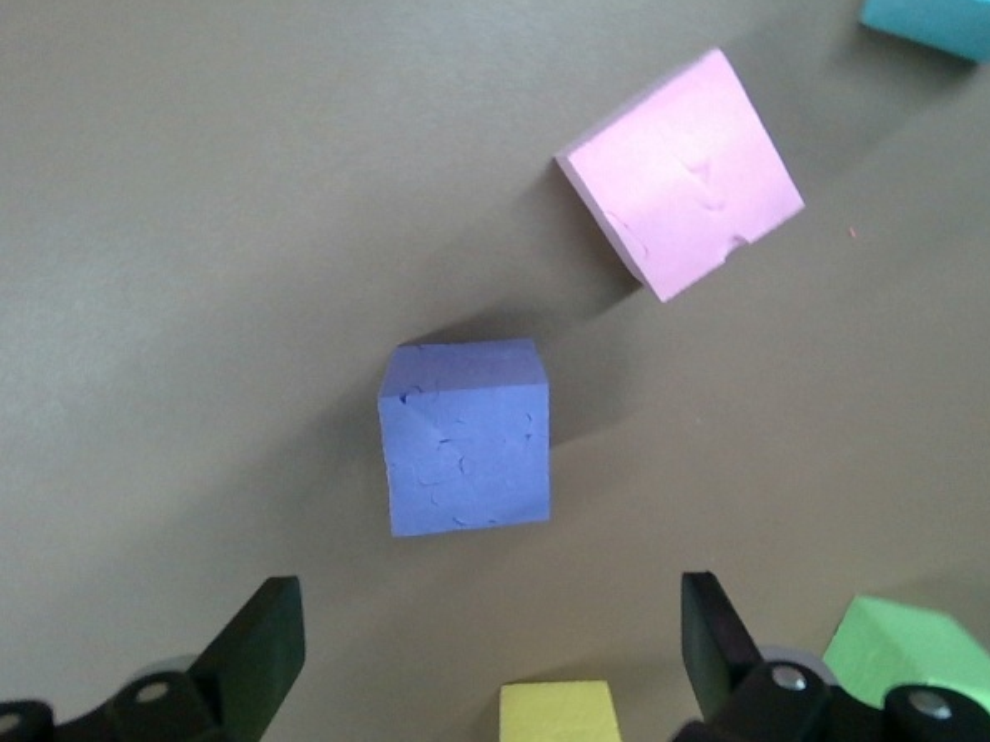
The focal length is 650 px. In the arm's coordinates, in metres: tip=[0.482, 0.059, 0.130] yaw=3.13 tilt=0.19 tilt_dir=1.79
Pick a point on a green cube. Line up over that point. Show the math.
Green cube: pixel (889, 643)
Where the gripper would land: (495, 444)
Offset right in the picture ~ 0.193 m
Offset up in the picture ~ -0.134 m
Picture right, in the arm's axes = (cos(yaw), sin(yaw)) = (cos(3.13), sin(3.13)) = (-1.000, 0.012)
Picture up, in the arm's axes = (-sin(yaw), cos(yaw)) = (-0.012, -1.000)
Move = offset right * picture right + offset up * picture up = 0.193 * (-1.000, 0.012) + (-0.134) * (-0.012, -1.000) = (-0.191, 0.136) m
Goal = tip + move = (0.482, 0.059) + (-0.191, 0.136) = (0.291, 0.195) m
Length of the move = sqrt((-0.191)**2 + 0.136**2) = 0.234 m
Already lined up (within 0.02 m)? 0.234 >= 0.02, so no
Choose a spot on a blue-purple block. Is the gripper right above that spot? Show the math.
Blue-purple block: pixel (463, 405)
Where the gripper would land: (495, 444)
Offset right in the picture ~ -0.011 m
Offset up in the picture ~ 0.016 m
Picture right, in the arm's axes = (cos(yaw), sin(yaw)) = (cos(3.13), sin(3.13)) = (-1.000, 0.012)
Picture up, in the arm's axes = (-sin(yaw), cos(yaw)) = (-0.012, -1.000)
Move = offset right * picture right + offset up * picture up = -0.011 * (-1.000, 0.012) + 0.016 * (-0.012, -1.000) = (0.011, -0.016) m
Goal = tip + move = (0.482, 0.059) + (0.011, -0.016) = (0.493, 0.043) m
Length of the move = sqrt(0.011**2 + (-0.016)**2) = 0.019 m
Lined up (within 0.02 m)? 0.019 < 0.02, so yes
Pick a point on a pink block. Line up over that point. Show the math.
Pink block: pixel (683, 177)
Where the gripper would land: (495, 444)
Offset right in the picture ~ 0.065 m
Offset up in the picture ~ 0.095 m
Picture right, in the arm's axes = (cos(yaw), sin(yaw)) = (cos(3.13), sin(3.13)) = (-1.000, 0.012)
Picture up, in the arm's axes = (-sin(yaw), cos(yaw)) = (-0.012, -1.000)
Move = offset right * picture right + offset up * picture up = 0.065 * (-1.000, 0.012) + 0.095 * (-0.012, -1.000) = (-0.066, -0.094) m
Goal = tip + move = (0.482, 0.059) + (-0.066, -0.094) = (0.416, -0.035) m
Length of the move = sqrt((-0.066)**2 + (-0.094)**2) = 0.115 m
Already lined up (within 0.02 m)? 0.115 >= 0.02, so no
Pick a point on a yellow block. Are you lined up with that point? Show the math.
Yellow block: pixel (568, 709)
Where the gripper would land: (495, 444)
Offset right in the picture ~ 0.032 m
Offset up in the picture ~ -0.175 m
Picture right, in the arm's axes = (cos(yaw), sin(yaw)) = (cos(3.13), sin(3.13)) = (-1.000, 0.012)
Picture up, in the arm's axes = (-sin(yaw), cos(yaw)) = (-0.012, -1.000)
Move = offset right * picture right + offset up * picture up = 0.032 * (-1.000, 0.012) + (-0.175) * (-0.012, -1.000) = (-0.030, 0.175) m
Goal = tip + move = (0.482, 0.059) + (-0.030, 0.175) = (0.452, 0.234) m
Length of the move = sqrt((-0.030)**2 + 0.175**2) = 0.178 m
Lined up (within 0.02 m)? 0.178 >= 0.02, so no
